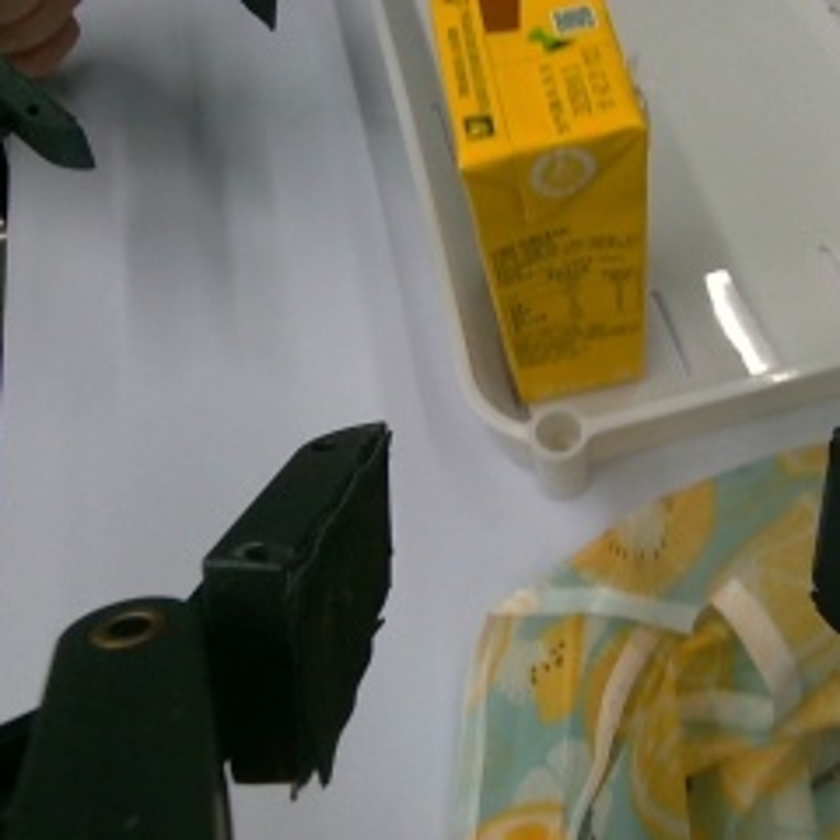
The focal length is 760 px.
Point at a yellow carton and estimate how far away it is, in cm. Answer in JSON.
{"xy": [544, 113], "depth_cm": 16.2}
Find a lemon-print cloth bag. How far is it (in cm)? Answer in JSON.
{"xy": [726, 740], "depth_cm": 17.0}
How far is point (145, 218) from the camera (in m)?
0.307
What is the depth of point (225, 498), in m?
0.250
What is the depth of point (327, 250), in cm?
29.3
